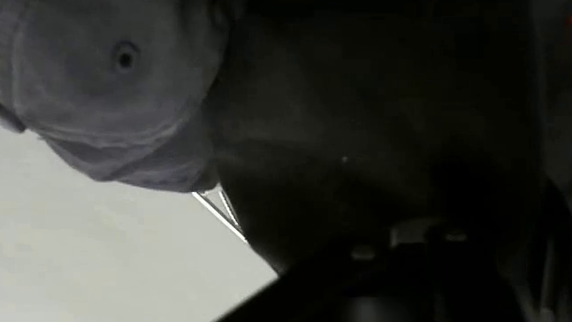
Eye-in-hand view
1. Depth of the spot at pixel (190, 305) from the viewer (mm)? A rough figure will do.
Around 737mm
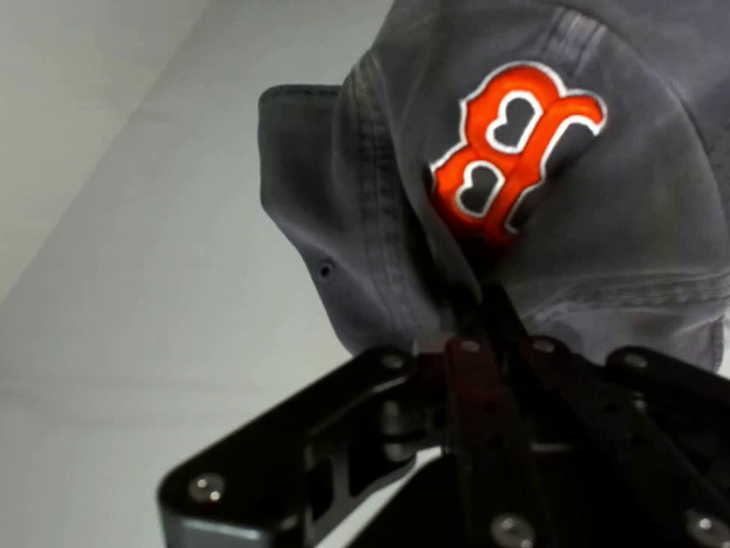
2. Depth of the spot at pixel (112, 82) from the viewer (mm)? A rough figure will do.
Around 1178mm
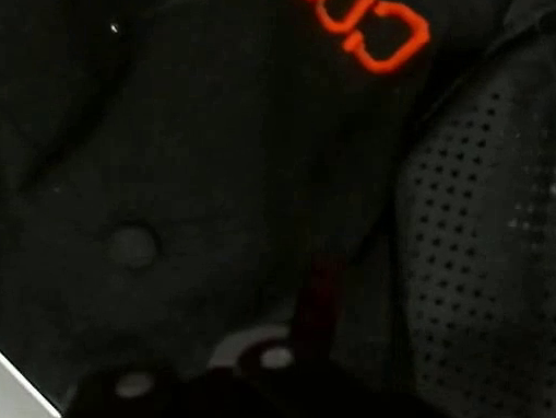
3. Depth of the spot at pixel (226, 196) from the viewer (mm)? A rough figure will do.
Around 255mm
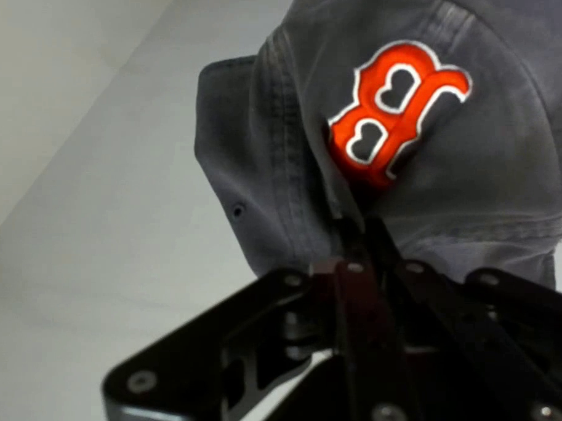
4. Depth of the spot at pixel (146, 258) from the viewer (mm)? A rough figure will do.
Around 809mm
